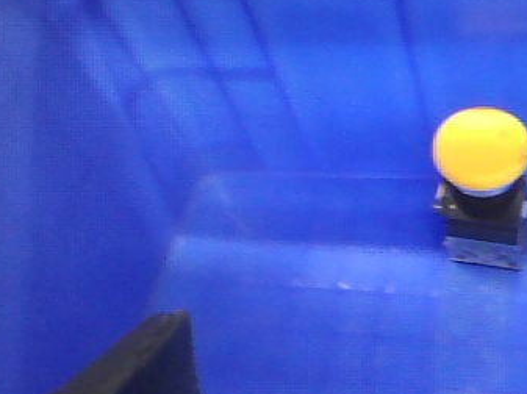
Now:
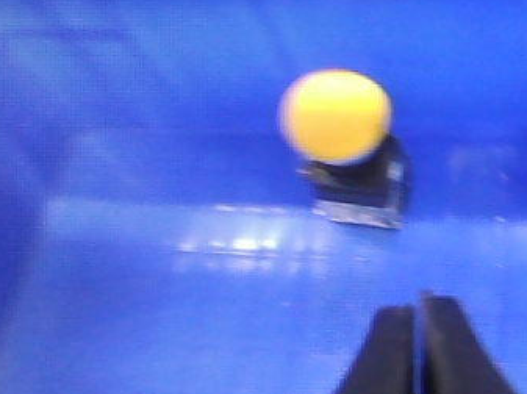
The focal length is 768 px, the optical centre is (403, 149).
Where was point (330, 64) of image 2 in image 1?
[470, 104]
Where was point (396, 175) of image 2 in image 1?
[525, 214]
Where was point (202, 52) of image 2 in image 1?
[344, 93]
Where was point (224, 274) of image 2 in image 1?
[347, 311]
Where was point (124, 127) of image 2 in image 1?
[246, 170]
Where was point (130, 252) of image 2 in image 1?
[254, 288]
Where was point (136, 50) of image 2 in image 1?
[281, 91]
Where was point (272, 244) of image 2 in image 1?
[395, 283]
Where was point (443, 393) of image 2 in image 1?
on the gripper
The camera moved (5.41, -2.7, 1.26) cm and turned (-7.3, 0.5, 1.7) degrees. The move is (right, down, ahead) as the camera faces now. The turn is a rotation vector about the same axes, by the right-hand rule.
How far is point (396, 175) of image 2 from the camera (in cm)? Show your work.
Match in image 1: (525, 214)
Lens distortion: small
With the camera's turn undone = (525, 214) rotated by (7.3, -0.5, -1.7) degrees = (518, 112)
Shift in x = 518 − 396 = 122 px
Pixels from centre = 518 − 403 = 115 px
Depth = (focal length × move right − pixels from centre × move ahead) ÷ shift = (768 × 5.41 − 115 × 1.26) ÷ 122 = (4154.88 − 144.9) ÷ 122 = 4009.98 ÷ 122 = 32.9 cm
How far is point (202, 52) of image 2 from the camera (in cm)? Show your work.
Match in image 1: (344, 93)
Lens distortion: small
With the camera's turn undone = (344, 93) rotated by (7.3, -0.5, -1.7) degrees = (333, -5)
Shift in x = 333 − 202 = 131 px
Pixels from centre = 333 − 403 = -70 px
Depth = (focal length × move right − pixels from centre × move ahead) ÷ shift = (768 × 5.41 − (-70) × 1.26) ÷ 131 = (4154.88 − (-88.2)) ÷ 131 = 4243.08 ÷ 131 = 32.4 cm
